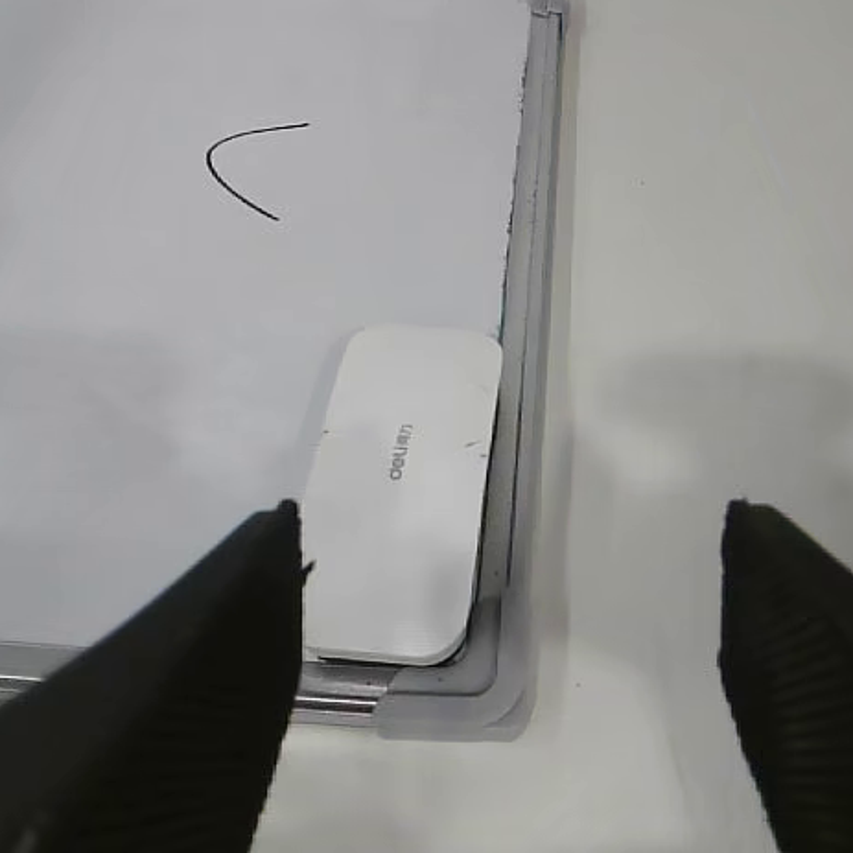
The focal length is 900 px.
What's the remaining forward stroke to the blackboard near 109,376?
Roughly 249 mm.
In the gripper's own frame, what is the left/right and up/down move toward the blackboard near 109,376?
Left 161 mm, down 83 mm.
